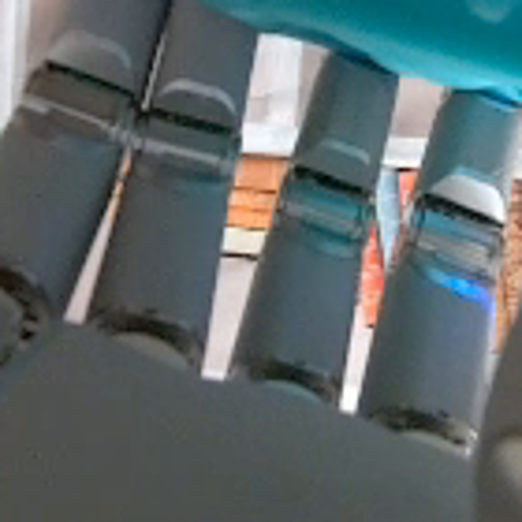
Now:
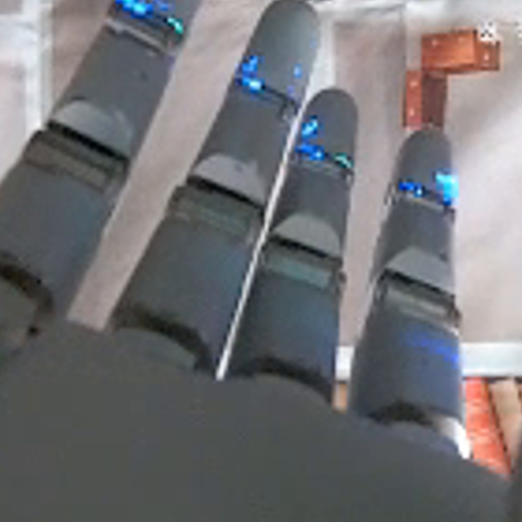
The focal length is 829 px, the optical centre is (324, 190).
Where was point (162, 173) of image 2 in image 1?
out of view
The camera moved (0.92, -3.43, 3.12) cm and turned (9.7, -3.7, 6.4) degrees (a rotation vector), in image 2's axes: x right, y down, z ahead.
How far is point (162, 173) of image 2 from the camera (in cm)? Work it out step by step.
Match in image 1: out of view, so can't triangulate
Depth by eye ≈ 51.2 cm
